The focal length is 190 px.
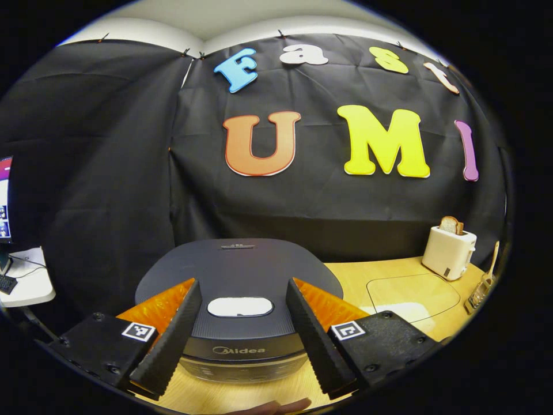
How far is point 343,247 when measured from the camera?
0.58 meters

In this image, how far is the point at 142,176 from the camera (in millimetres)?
594

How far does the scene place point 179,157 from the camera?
0.66 meters

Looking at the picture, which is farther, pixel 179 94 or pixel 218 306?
pixel 179 94

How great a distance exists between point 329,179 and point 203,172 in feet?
1.52

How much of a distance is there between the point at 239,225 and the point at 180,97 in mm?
811

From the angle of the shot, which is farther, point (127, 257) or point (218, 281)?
point (127, 257)

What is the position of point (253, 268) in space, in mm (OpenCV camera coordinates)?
(-26, 84, 206)

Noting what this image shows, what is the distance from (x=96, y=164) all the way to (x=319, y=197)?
0.85 metres

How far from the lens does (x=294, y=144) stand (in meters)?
0.59

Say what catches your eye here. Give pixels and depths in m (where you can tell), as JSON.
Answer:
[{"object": "wooden spoon", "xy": [494, 258]}, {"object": "chopstick holder", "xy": [478, 293]}, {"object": "dark rice cooker", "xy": [237, 265]}, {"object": "white toaster", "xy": [449, 251]}, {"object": "clear mat", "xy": [413, 297]}, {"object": "wooden table", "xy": [375, 276], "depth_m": 0.450}]

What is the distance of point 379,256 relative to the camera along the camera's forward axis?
566mm

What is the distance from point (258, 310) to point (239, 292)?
1.34 inches

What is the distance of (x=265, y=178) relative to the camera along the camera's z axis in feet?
2.01

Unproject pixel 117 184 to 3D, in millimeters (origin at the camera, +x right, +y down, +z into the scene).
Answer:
(-610, -109, 508)

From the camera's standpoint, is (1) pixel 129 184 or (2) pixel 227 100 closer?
(1) pixel 129 184

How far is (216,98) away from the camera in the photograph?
0.69m

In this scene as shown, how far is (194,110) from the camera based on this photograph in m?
0.68
